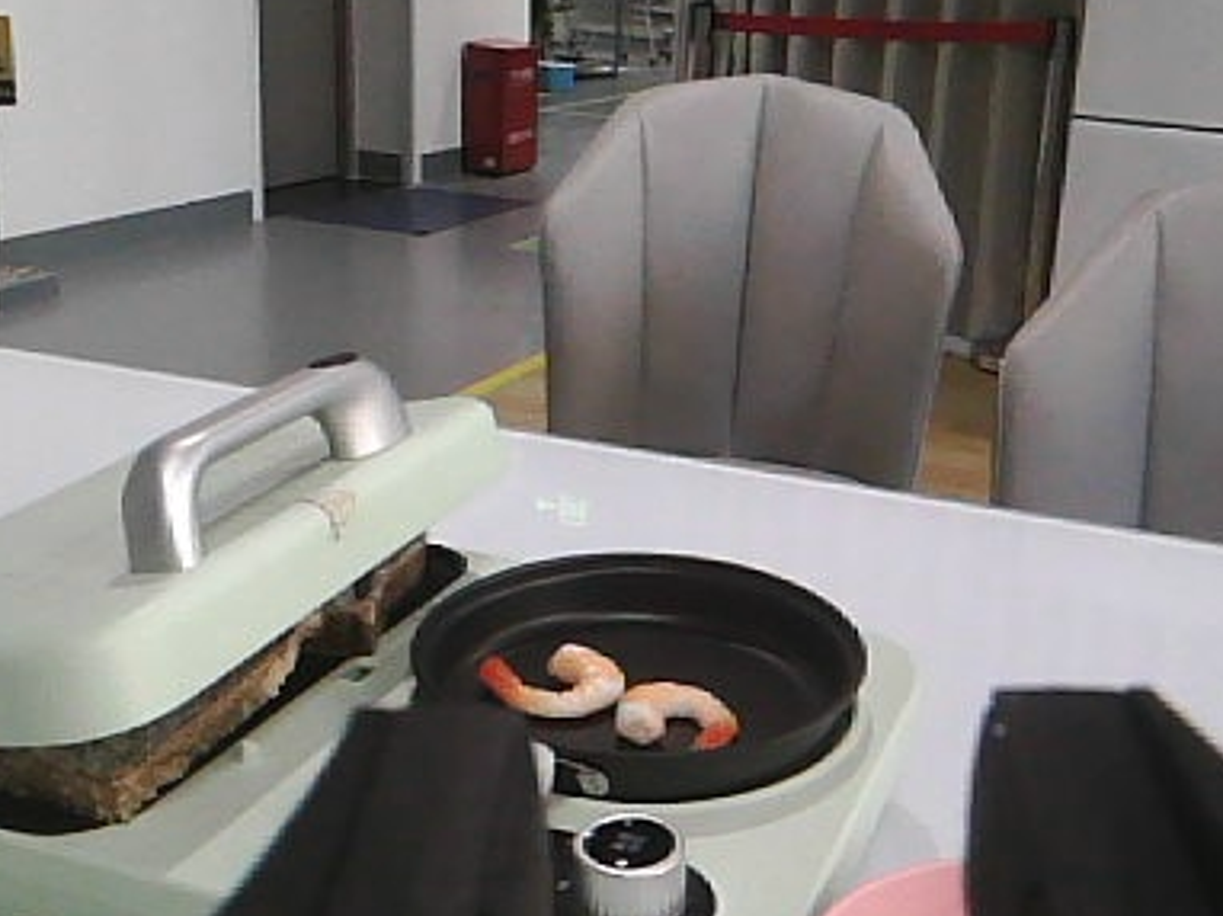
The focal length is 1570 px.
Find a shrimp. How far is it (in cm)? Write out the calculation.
Location: (648, 706)
Edge pixels: (616, 711), (734, 718)
Size in pixels = √((734 - 616)² + (718 - 711)²) = 118 px
True size ≈ 4.2 cm
Distance = focal length × true size / size in pixels = 1570 × 4.2 / 118 = 55.9 cm
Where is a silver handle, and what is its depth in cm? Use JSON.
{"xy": [350, 395], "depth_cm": 58.3}
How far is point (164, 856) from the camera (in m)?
0.466
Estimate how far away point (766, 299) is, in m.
1.886
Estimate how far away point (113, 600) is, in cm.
47.3
